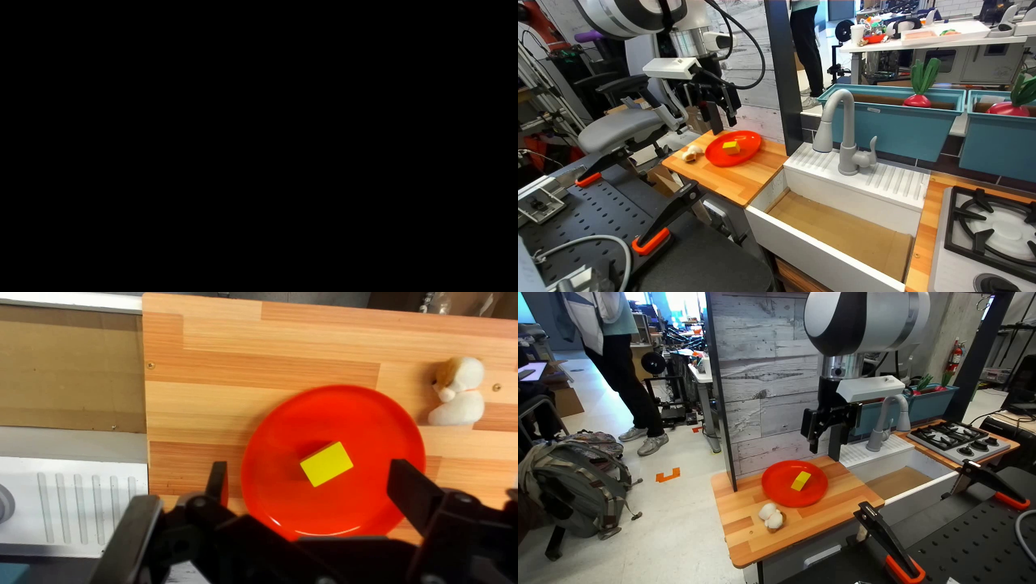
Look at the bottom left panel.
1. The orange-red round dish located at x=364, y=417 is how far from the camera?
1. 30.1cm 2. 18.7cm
1
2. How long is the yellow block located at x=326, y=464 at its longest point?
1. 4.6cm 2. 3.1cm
1
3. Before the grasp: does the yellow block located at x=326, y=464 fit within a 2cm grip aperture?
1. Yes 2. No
2
